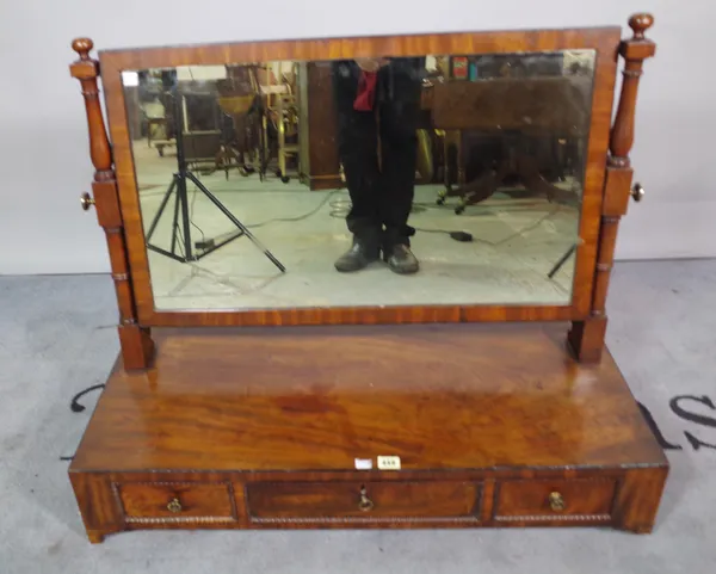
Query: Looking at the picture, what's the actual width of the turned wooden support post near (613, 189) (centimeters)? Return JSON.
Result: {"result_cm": 4.0}
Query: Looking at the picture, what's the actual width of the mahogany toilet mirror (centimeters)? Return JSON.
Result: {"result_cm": 56.1}
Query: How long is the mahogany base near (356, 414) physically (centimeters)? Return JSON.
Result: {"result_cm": 62.0}
